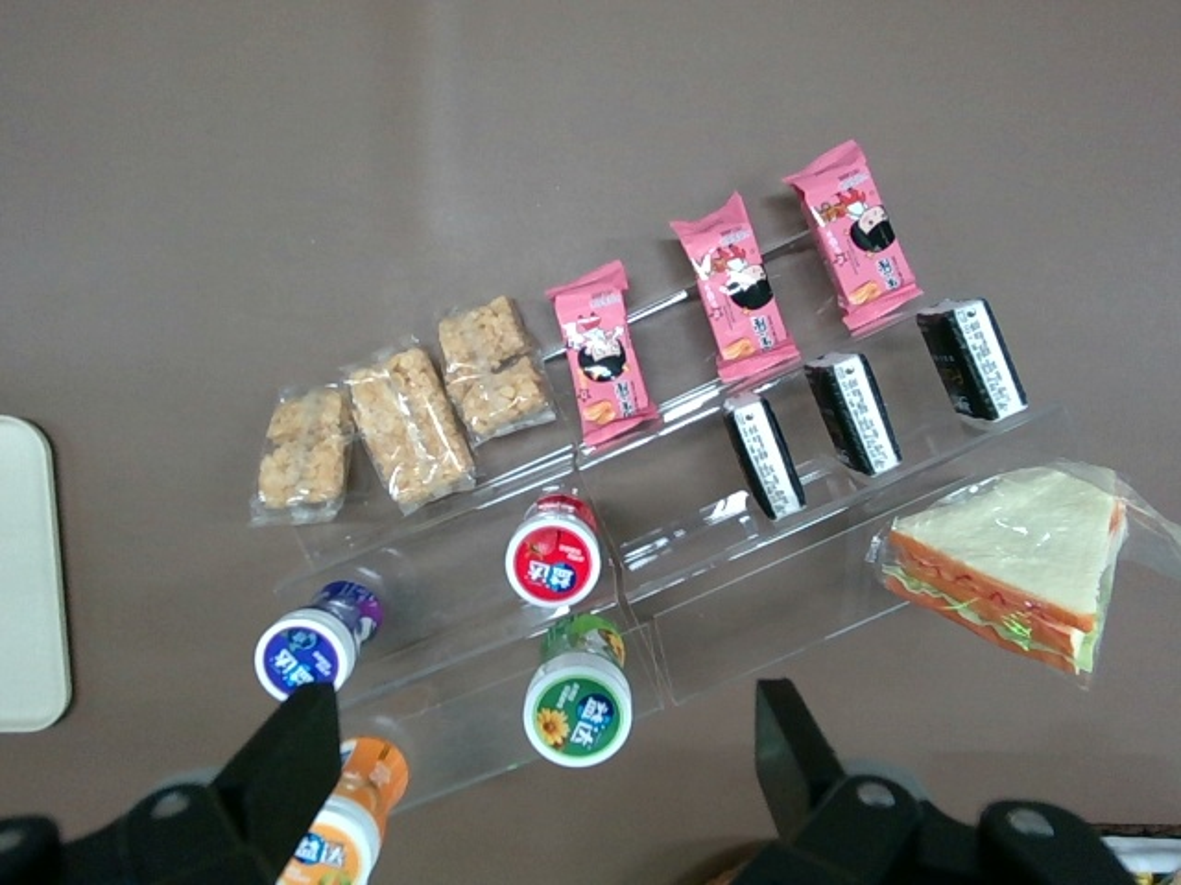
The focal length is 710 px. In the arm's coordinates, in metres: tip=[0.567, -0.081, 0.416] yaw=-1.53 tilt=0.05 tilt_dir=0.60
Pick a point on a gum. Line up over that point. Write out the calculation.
Gum: pixel (578, 708)
Going straight down, the gripper lands at: (604, 464)
Gap right in the image: about -0.009 m
Gap up in the image: about -0.098 m
Image right, in the arm's axes = (cos(yaw), sin(yaw)) = (cos(-1.53), sin(-1.53)) = (0.041, -0.999)
Image up, in the arm's axes = (-sin(yaw), cos(yaw)) = (0.999, 0.041)
Move = gap right * image right + gap up * image up = -0.009 * (0.041, -0.999) + (-0.098) * (0.999, 0.041) = (-0.098, 0.005) m
Goal = tip + move = (0.567, -0.081) + (-0.098, 0.005) = (0.469, -0.076) m
Length of the move = sqrt((-0.098)^2 + 0.005^2) = 0.098 m
Already lined up (within 0.02 m)? 0.098 >= 0.02, so no
